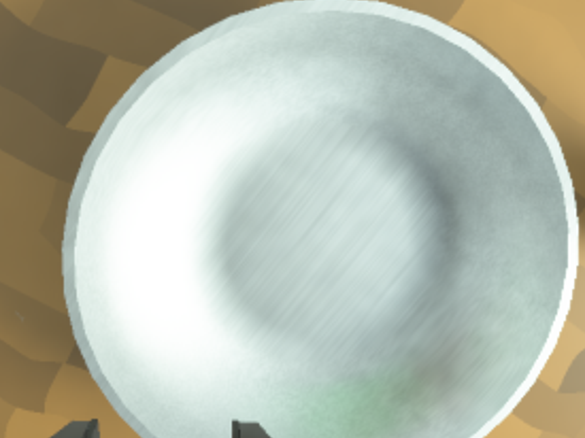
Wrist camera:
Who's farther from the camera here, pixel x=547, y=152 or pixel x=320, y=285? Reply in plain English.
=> Pixel x=320, y=285, it's more distant.
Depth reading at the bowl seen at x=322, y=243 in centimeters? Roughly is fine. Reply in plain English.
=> The camera is 17 cm from the bowl seen at x=322, y=243.
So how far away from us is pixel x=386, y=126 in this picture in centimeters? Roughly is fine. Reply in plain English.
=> Depth: 17 cm.
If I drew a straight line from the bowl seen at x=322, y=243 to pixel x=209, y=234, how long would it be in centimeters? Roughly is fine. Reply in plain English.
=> ~3 cm
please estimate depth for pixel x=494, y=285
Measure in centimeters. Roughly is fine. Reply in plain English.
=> Approximately 17 cm.
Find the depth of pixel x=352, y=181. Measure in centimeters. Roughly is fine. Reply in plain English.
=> Maybe 17 cm.
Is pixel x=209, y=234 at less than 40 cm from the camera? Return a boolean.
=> True
